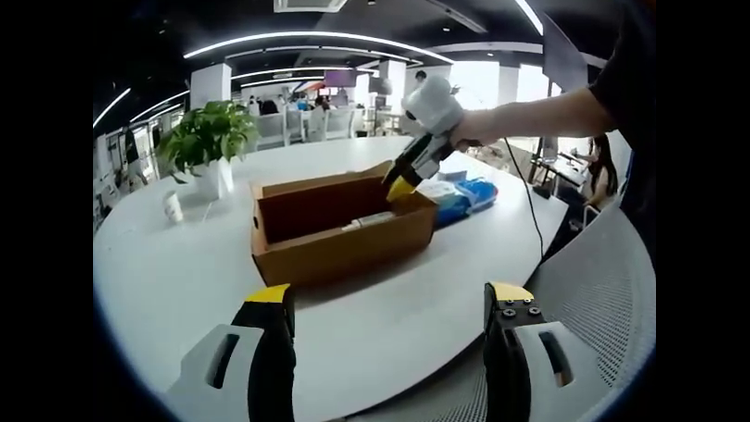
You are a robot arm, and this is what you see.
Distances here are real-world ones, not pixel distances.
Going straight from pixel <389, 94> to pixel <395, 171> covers 403 centimeters.
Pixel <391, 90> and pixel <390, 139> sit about 315 centimeters from each other.
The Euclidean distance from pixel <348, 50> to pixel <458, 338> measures 634 centimeters.
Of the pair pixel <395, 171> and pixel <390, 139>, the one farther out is pixel <390, 139>.
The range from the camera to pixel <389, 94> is 359 centimeters.
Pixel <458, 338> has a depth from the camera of 20 centimeters.
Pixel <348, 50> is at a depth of 424 centimeters.
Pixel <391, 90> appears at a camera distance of 357 centimeters.
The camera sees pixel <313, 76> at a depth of 533 centimeters.
